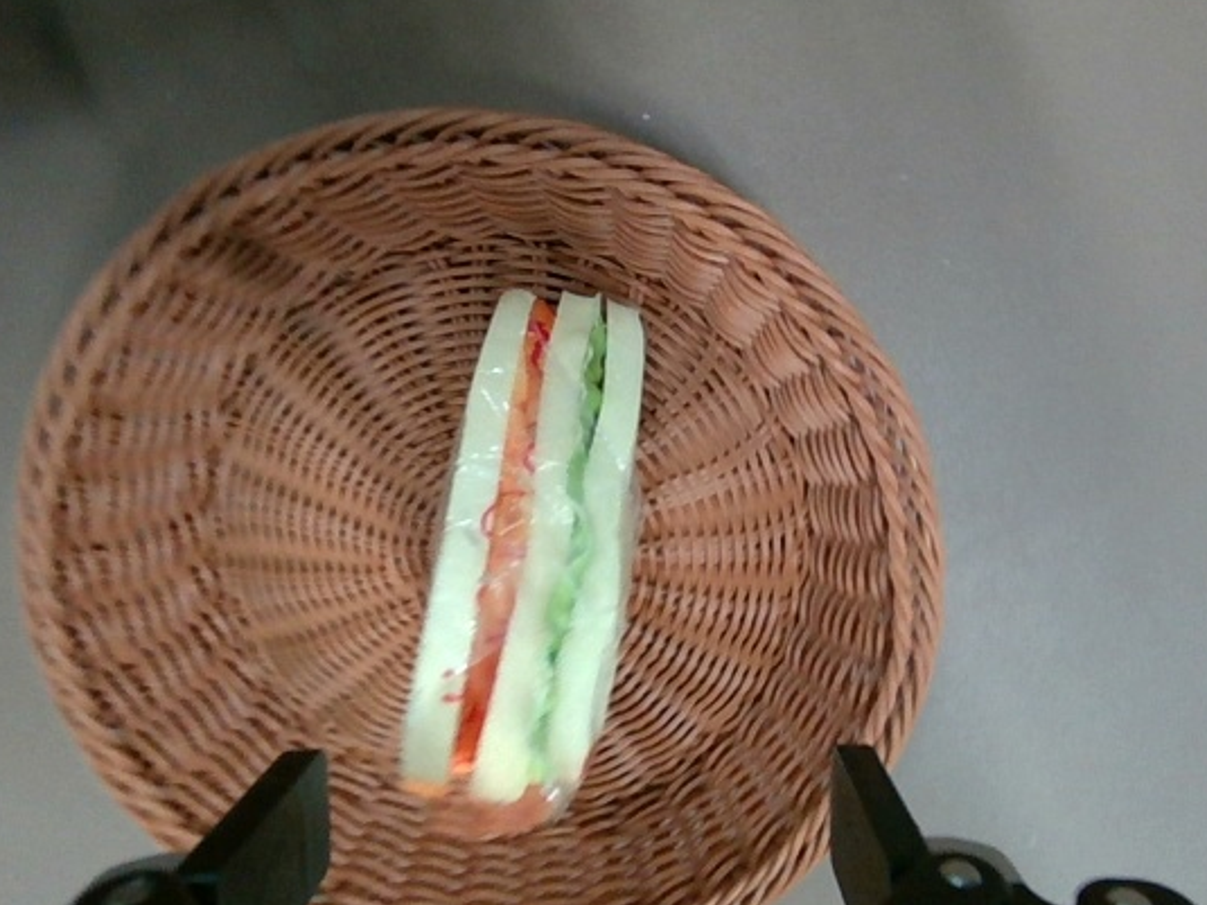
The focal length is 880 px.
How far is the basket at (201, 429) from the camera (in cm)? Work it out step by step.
Actual span ≈ 27.5 cm
Opposite edges: (19, 528), (939, 528)
Apparent span = 939 − 19 = 920 px
Depth = focal length × actual span / apparent span = 880 × 27.5 / 920 = 26.3 cm
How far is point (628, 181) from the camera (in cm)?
24.7
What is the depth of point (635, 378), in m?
0.261
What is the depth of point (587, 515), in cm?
23.8
